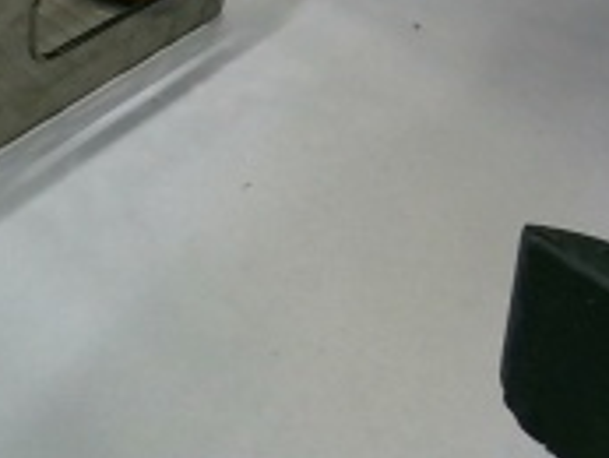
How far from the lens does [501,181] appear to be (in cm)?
31.5

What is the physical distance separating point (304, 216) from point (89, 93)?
0.094 meters

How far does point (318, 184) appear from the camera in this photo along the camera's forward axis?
0.288m

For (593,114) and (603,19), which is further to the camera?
(603,19)

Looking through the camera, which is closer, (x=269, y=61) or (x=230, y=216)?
(x=230, y=216)

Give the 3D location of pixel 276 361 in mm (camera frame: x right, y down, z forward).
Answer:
(-9, 40, 236)

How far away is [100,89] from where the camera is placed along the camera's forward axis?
0.288 m

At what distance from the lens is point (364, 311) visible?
258 millimetres

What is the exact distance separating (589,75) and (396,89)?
0.100m

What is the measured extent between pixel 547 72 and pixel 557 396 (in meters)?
0.302

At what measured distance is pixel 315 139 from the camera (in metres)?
0.303

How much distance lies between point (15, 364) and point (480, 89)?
23.3 centimetres

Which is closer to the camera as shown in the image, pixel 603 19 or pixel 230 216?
pixel 230 216

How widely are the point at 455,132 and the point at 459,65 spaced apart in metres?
0.046

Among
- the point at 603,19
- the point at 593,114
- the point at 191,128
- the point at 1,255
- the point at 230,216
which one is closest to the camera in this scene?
the point at 1,255

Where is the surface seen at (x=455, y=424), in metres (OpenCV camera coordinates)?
(0.043, 0.058, 0.241)

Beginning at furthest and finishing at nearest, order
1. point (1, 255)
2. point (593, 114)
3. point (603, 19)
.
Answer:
point (603, 19) > point (593, 114) > point (1, 255)

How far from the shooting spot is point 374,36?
35.5cm

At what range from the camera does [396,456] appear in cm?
22.9

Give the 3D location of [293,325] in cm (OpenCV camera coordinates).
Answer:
(-0.4, 3.1, 24.7)

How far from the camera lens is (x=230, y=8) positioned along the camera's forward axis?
343 mm

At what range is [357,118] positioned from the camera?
0.317m

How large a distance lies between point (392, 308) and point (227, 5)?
0.164 metres
